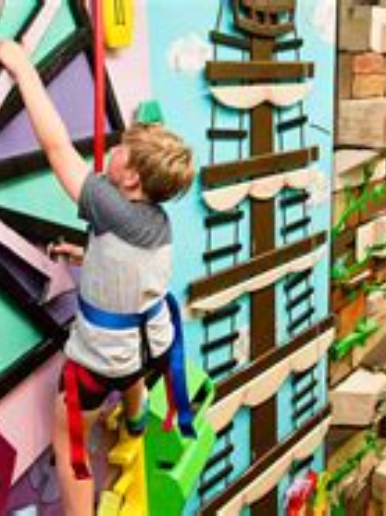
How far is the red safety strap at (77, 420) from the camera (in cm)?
97.6
